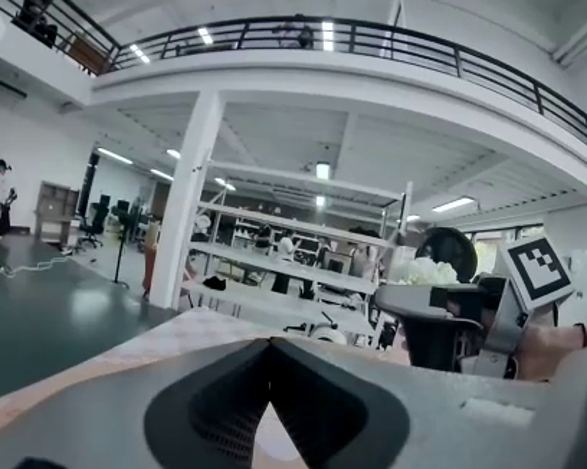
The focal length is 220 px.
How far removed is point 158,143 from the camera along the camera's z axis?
4.176 metres

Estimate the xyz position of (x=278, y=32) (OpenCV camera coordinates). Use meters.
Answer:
(-0.129, -2.592, 2.163)

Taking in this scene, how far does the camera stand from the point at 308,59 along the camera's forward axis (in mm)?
1741

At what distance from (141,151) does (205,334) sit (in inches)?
233.93

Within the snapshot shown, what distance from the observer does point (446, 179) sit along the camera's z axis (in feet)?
10.965

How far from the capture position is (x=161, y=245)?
75.87 inches

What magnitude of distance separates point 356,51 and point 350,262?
2.545 metres

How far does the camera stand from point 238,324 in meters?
0.573

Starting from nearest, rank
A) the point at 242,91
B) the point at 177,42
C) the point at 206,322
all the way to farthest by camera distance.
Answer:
1. the point at 206,322
2. the point at 242,91
3. the point at 177,42

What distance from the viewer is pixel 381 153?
10.359 feet

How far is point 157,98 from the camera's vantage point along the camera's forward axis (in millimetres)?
2168

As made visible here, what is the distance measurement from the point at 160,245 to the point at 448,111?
3076 mm

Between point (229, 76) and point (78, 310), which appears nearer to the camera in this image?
point (78, 310)

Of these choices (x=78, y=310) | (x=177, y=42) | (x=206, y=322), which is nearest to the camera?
(x=206, y=322)

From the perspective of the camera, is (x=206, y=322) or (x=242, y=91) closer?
(x=206, y=322)

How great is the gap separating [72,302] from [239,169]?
2.101 metres

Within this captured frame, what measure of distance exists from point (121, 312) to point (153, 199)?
4477 mm

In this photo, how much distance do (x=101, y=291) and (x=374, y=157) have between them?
13.852ft

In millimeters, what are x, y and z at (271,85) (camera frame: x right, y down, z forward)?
(-192, -1464, 1866)

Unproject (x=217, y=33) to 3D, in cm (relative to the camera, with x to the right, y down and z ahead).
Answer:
(-97.6, -279.2, 222.4)

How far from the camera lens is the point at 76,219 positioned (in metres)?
3.293

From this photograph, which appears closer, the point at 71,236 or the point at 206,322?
the point at 206,322

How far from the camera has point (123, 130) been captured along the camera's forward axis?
11.890 feet
